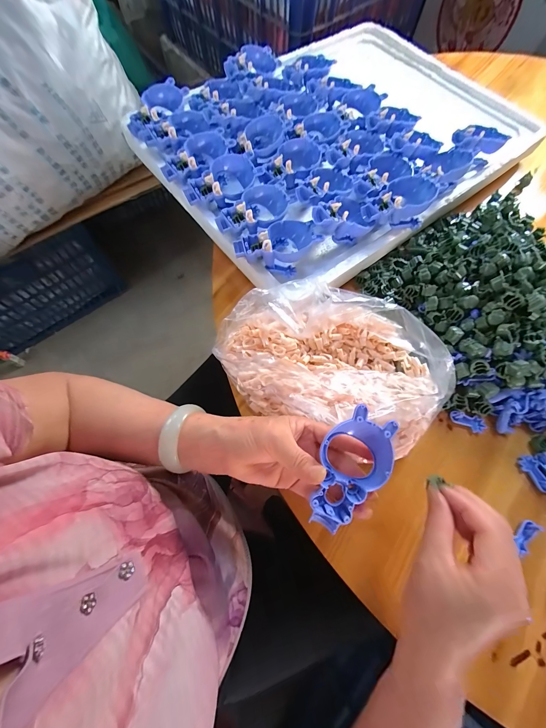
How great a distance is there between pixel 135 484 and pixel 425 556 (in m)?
0.243

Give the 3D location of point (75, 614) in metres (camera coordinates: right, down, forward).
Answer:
(-0.119, 0.152, 0.160)

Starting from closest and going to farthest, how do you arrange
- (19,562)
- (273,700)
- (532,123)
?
(19,562) < (532,123) < (273,700)

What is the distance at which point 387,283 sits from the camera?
37.0cm

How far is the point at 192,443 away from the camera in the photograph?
0.258m

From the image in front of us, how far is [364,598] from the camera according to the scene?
247 millimetres

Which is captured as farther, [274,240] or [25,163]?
[25,163]

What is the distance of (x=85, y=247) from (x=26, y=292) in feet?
0.897

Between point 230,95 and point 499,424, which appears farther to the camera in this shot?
point 230,95

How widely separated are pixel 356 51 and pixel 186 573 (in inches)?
35.13

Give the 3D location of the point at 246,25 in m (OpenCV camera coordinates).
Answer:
(-0.087, -1.108, 0.933)

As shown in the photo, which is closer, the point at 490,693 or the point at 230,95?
the point at 490,693

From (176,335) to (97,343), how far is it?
1.199 feet

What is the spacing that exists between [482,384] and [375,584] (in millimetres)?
238

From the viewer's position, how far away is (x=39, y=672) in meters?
0.135

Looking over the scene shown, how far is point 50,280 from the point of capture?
1059mm

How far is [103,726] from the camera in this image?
0.452ft

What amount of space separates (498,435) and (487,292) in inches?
6.56

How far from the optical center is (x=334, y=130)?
41.0 centimetres

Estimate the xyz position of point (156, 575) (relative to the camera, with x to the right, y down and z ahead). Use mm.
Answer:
(-95, 174, 217)

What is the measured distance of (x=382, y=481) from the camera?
0.724 feet

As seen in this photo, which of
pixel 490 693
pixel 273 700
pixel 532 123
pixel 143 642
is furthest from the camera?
pixel 273 700

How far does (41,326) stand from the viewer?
1161 millimetres
